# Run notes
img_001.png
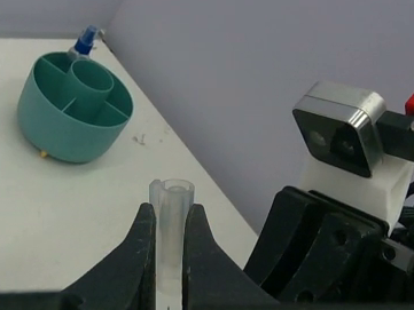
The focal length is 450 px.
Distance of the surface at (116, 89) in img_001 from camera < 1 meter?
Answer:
Yes
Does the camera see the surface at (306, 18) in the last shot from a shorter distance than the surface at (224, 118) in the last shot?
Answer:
Yes
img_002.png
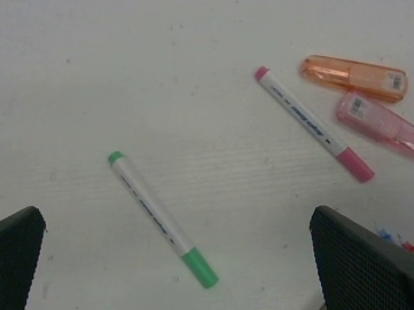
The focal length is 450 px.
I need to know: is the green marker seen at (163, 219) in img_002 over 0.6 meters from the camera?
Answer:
No
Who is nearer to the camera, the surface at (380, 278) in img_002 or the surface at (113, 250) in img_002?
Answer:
surface at (380, 278) in img_002
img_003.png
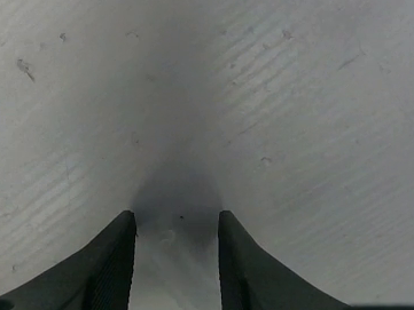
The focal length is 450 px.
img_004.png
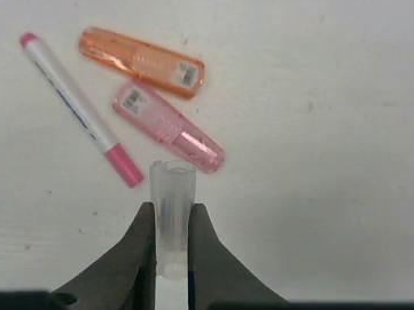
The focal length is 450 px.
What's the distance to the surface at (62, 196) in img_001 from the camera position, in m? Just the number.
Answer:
0.594
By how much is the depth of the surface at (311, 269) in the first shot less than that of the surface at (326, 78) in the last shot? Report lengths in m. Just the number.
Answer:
0.118
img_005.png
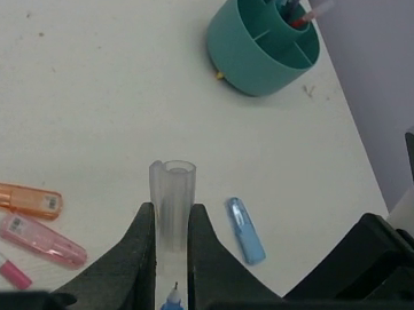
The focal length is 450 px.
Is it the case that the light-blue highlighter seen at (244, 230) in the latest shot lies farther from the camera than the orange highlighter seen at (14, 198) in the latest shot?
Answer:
Yes
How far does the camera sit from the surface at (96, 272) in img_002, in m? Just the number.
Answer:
0.323
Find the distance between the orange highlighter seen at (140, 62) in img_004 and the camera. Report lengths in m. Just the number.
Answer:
0.294
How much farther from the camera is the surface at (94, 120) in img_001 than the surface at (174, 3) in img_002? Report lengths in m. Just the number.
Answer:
0.264
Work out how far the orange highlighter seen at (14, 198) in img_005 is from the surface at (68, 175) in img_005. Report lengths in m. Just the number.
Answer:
0.066
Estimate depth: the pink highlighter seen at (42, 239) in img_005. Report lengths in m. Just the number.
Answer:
0.412
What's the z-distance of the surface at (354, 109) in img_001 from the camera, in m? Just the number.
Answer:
0.209
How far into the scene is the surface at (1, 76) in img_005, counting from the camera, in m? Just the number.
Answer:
0.467
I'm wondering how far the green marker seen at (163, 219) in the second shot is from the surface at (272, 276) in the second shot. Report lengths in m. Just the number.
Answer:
0.092
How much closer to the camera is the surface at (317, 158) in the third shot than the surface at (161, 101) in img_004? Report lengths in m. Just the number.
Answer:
0.149
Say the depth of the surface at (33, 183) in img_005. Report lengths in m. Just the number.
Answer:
0.440
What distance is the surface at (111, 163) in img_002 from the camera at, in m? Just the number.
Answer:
0.337
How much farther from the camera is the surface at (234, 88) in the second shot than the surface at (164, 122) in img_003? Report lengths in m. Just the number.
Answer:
0.223
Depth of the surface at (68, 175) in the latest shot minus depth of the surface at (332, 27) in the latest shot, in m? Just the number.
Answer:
-0.436
